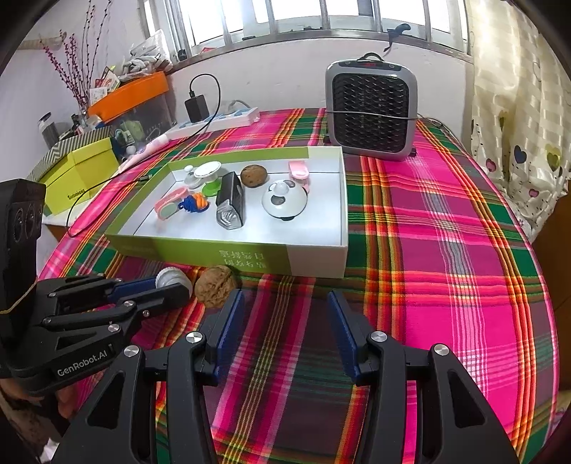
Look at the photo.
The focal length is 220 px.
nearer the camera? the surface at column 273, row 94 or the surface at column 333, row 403 surface at column 333, row 403
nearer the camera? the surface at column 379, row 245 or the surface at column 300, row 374 surface at column 300, row 374
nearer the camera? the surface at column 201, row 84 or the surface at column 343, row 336 surface at column 343, row 336
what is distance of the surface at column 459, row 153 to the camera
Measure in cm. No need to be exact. 27
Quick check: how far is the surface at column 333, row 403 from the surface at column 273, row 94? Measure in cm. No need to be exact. 66
